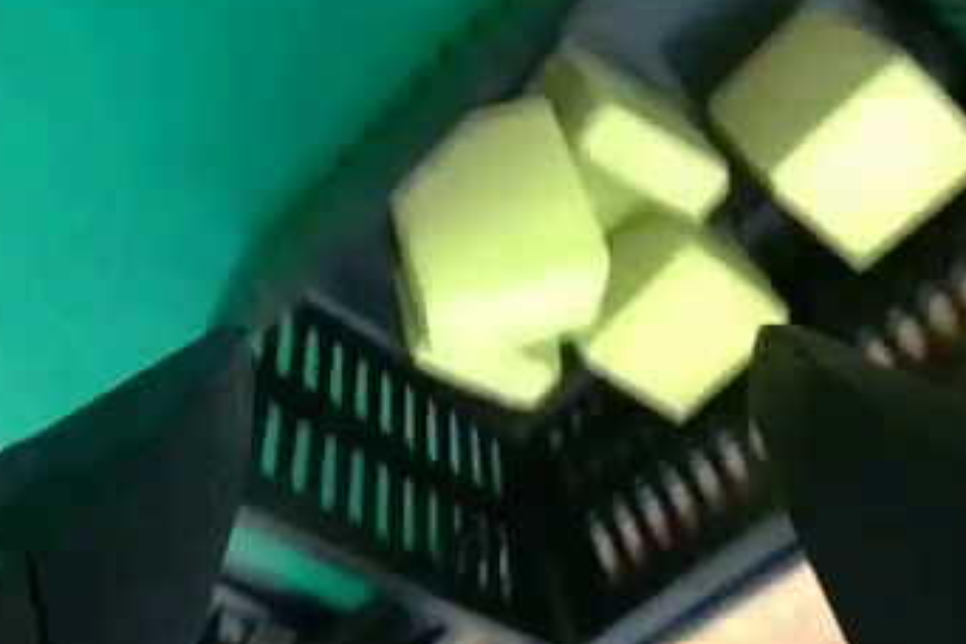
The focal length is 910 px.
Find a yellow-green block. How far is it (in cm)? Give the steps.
Pixel: (857, 142)
Opposite edges: (763, 47), (931, 215)
Apparent span = √((931 − 763)² + (215 − 47)²) = 238 px
True span ≈ 4.5 cm
Distance = focal length × true span / apparent span = 910 × 4.5 / 238 = 17.2 cm
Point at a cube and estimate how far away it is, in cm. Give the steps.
Pixel: (507, 258)
Opposite edges: (403, 268), (585, 199)
Apparent span = √((585 − 403)² + (268 − 199)²) = 195 px
True span ≈ 3.5 cm
Distance = focal length × true span / apparent span = 910 × 3.5 / 195 = 16.3 cm
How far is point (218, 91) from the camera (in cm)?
18.5
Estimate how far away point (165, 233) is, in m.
0.203
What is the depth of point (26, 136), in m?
0.187
